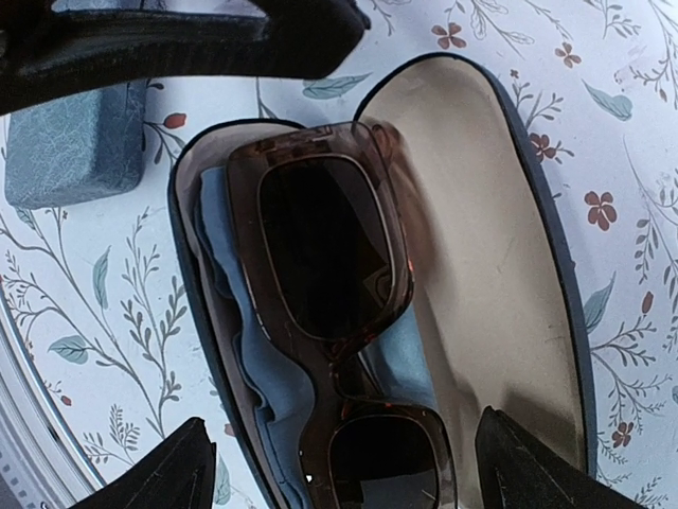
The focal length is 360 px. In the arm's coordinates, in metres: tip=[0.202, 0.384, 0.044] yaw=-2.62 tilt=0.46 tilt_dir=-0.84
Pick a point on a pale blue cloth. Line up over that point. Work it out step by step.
Pale blue cloth: at (271, 370)
Going straight down, the gripper lands at: (345, 437)
Offset right in the picture ≈ -0.018 m
Offset up in the picture ≈ 0.022 m
Picture right, in the arm's axes = (cos(yaw), sin(yaw)) = (cos(-2.62), sin(-2.62)) = (-0.867, -0.498)
Picture up, in the arm's axes = (-sin(yaw), cos(yaw)) = (0.498, -0.867)
Move = offset right × picture right + offset up × picture up = -0.018 × (-0.867, -0.498) + 0.022 × (0.498, -0.867) = (0.027, -0.010) m
New position = tip + move = (0.202, 0.384) + (0.027, -0.010) = (0.229, 0.374) m
Distance to move = √(0.027² + (-0.010)²) = 0.029 m
Lined up before moving (within 0.02 m)? 0.029 ≥ 0.02, so no
